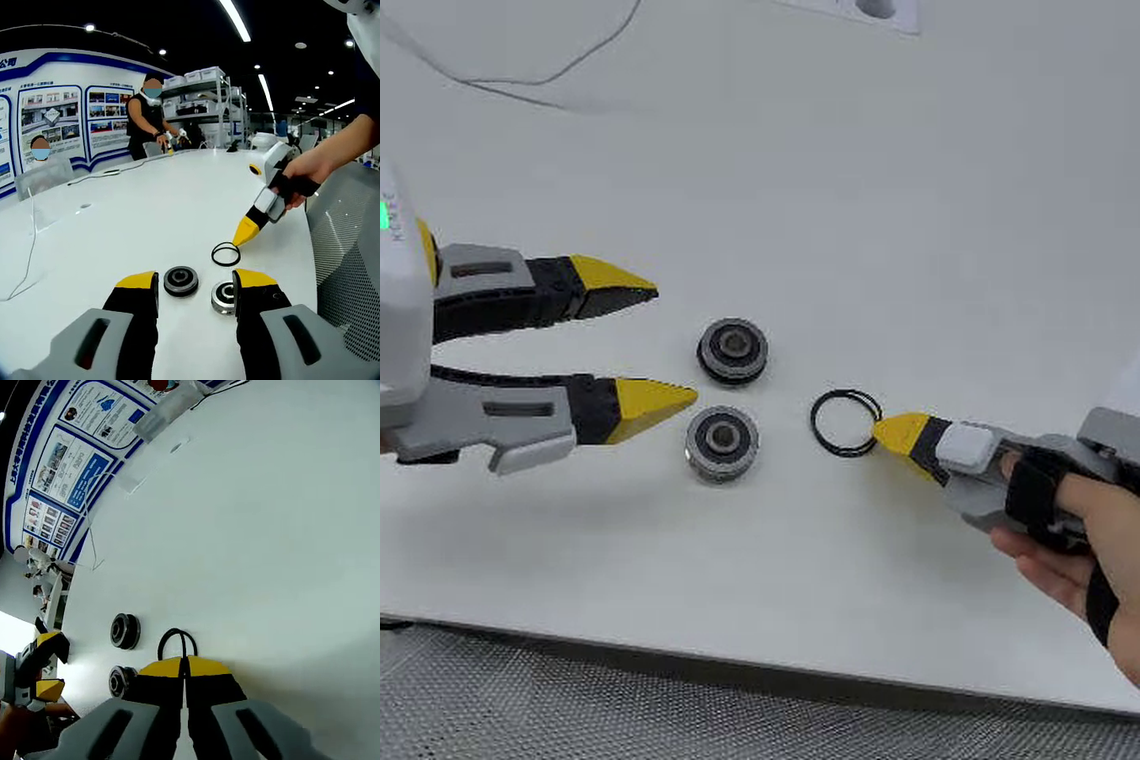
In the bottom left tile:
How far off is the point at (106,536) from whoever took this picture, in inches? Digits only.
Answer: 18.4
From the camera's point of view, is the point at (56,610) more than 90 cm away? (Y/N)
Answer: Y
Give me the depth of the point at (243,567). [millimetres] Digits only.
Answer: 128
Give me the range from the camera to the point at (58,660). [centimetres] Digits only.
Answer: 46.7
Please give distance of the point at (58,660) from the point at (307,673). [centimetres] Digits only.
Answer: 73.8
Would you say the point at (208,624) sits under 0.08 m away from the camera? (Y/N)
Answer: N
